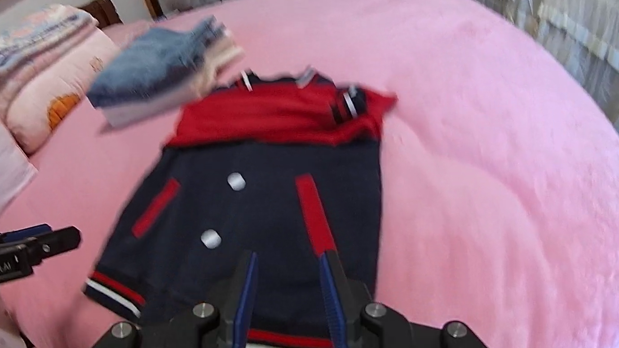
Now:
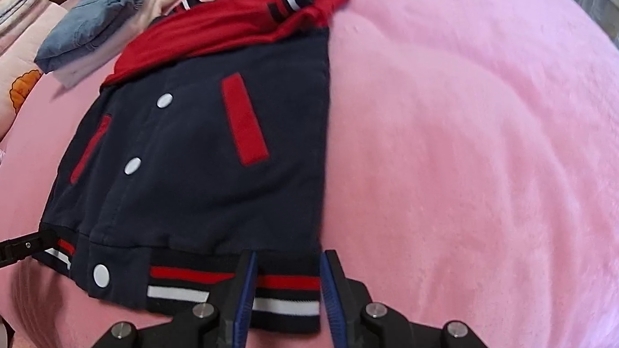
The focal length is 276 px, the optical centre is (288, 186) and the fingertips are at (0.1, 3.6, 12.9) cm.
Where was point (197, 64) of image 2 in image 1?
[266, 151]
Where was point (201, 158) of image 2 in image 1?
[281, 247]
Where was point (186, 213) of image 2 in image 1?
[269, 290]
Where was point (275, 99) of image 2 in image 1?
[341, 205]
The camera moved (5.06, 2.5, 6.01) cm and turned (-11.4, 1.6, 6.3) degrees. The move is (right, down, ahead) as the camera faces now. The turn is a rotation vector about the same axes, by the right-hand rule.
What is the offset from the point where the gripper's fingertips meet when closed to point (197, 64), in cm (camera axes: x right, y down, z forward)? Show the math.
Match in image 1: (266, 151)
Lens distortion: too large to triangulate
Depth ~ 26.1 cm
Right of the camera ~ -9.7 cm
Down from the camera ~ -13.0 cm
From the fingertips = (right, down, depth) - fingertips = (-9.7, -13.0, 26.1) - (0.1, 3.6, 12.9) = (-9.8, -16.6, 13.2) cm
Between the fingers? no
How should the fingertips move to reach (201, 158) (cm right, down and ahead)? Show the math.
Match in image 1: (281, 247)
Lens distortion: small
With the camera's turn undone = (281, 247) rotated by (11.4, -1.6, -6.3) degrees = (277, 192)
Disparity in x = 277 - 201 = 76 px
Pixels from centre = 277 - 288 = -11 px
Depth = (focal length * move right - pixels from centre * move ahead) / disparity = (276 * 5.06 - (-11) * 6.01) / 76 = (1396.56 - (-66.11)) / 76 = 1462.67 / 76 = 19.2 cm
Right of the camera ~ -6.4 cm
Down from the camera ~ -2.1 cm
From the fingertips = (right, down, depth) - fingertips = (-6.4, -2.1, 19.2) - (0.1, 3.6, 12.9) = (-6.5, -5.7, 6.3) cm
Between the fingers? no
